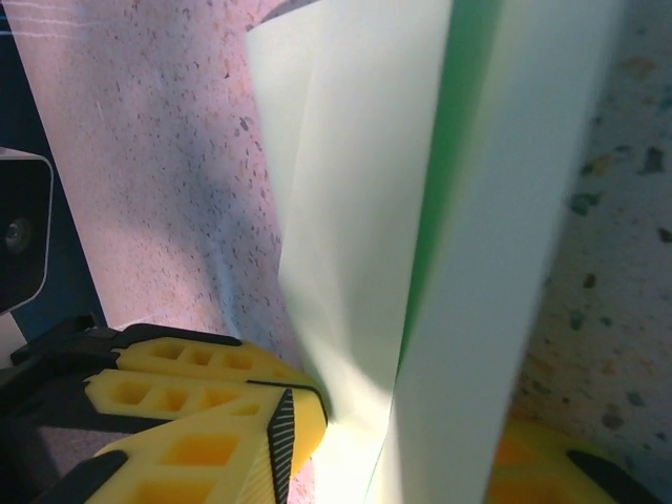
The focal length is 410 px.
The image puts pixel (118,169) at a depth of 268mm.
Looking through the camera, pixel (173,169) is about 185mm away.
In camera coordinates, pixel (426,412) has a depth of 75mm.
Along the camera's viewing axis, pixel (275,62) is 102mm out.
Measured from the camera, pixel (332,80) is 86mm away.
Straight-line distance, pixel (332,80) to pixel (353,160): 17mm.
